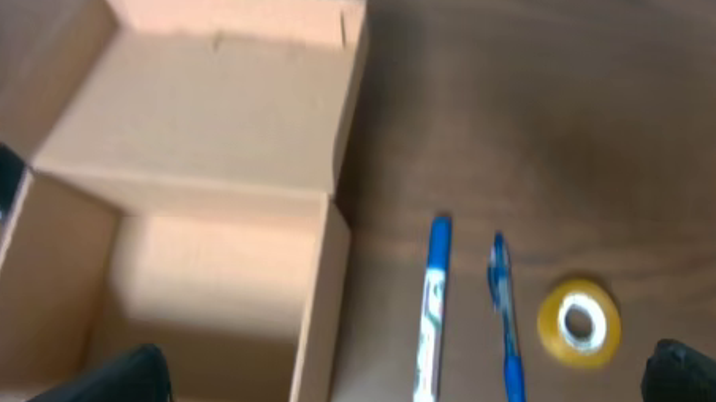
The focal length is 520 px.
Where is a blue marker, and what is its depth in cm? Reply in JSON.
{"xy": [433, 298], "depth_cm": 36.6}
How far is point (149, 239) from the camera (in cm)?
40.0
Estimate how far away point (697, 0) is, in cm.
43.9
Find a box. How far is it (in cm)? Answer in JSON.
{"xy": [173, 113], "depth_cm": 33.8}
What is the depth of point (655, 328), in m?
0.37
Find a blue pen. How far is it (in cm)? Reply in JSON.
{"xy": [499, 282], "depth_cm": 37.7}
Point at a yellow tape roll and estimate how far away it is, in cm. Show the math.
Position in the image: (577, 295)
Edges: (547, 300), (615, 350)
Apparent size = √((615 − 547)² + (350 − 300)²) = 84 px
Physical size ≈ 5.5 cm
Distance from the camera = focal length × physical size ÷ apparent size = 520 × 5.5 ÷ 84 = 34.0 cm
